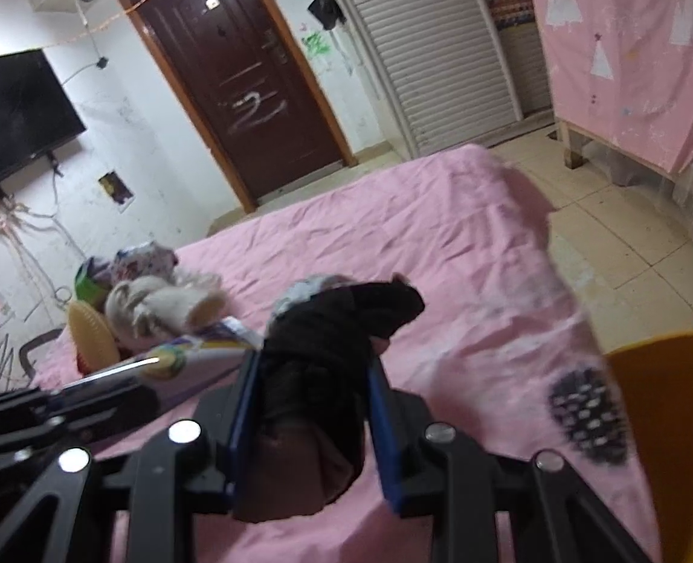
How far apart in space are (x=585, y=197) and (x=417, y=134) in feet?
3.27

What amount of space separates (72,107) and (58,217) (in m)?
0.63

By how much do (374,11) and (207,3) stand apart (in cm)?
122.6

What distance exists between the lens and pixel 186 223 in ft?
7.66

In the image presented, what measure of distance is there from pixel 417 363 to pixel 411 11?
6.590ft

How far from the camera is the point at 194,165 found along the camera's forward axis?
2464mm

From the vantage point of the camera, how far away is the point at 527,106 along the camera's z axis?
1.91 m

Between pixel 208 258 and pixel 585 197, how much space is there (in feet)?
5.09

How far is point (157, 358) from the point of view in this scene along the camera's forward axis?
161mm

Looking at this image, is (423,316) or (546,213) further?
(546,213)

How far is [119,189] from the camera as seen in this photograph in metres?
1.69

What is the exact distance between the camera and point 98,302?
0.952ft

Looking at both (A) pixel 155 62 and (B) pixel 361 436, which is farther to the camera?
(A) pixel 155 62

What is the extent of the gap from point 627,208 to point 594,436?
1.53 m

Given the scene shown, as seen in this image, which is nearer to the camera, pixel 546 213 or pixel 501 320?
pixel 501 320

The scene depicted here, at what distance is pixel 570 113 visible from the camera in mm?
1281

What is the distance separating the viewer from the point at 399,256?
0.822 ft

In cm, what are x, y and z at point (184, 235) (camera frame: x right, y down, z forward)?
(-105.1, -30.2, 225.3)

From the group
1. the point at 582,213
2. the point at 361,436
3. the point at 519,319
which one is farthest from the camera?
the point at 582,213

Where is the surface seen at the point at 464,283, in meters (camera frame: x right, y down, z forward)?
(0.065, 0.001, 0.196)

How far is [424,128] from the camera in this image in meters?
1.93

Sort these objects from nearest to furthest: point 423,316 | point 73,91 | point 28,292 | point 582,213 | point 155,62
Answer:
point 423,316 → point 28,292 → point 582,213 → point 73,91 → point 155,62

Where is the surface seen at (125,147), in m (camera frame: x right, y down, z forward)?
(-1.320, -0.818, 1.853)
